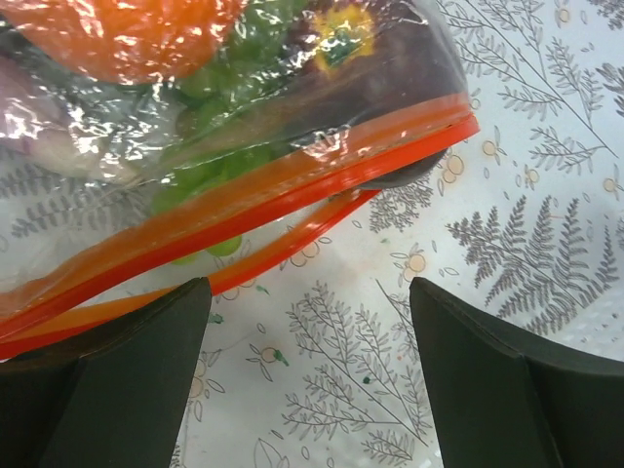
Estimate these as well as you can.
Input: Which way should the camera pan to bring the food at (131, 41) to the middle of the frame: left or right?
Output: Left
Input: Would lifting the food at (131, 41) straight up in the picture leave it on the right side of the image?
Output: No
